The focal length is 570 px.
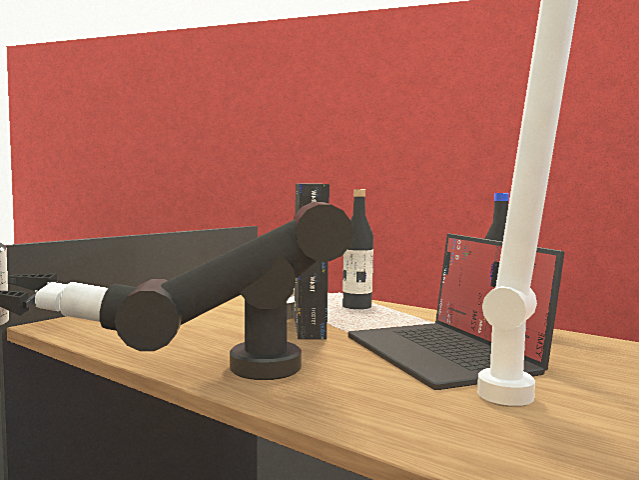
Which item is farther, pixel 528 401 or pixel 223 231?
pixel 223 231

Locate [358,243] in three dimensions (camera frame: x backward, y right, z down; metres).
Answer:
(-1.427, 0.099, 0.009)

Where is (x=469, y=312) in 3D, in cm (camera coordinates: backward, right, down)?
(-115.9, 30.5, 14.7)

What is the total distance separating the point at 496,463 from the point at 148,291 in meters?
0.525

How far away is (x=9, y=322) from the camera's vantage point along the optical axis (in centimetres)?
122.8

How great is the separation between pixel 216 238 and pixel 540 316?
99.2cm

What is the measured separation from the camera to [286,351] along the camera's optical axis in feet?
3.163

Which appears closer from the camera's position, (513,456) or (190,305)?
(513,456)

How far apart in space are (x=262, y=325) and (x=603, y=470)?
1.710ft

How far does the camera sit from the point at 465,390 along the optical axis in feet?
2.925

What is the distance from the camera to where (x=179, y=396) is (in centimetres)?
88.3

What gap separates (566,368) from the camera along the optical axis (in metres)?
1.006

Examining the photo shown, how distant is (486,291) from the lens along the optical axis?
1.117 m

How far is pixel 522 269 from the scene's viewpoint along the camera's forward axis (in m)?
0.817

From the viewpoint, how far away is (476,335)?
1133mm

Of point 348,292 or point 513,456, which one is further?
point 348,292

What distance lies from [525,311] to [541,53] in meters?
0.355
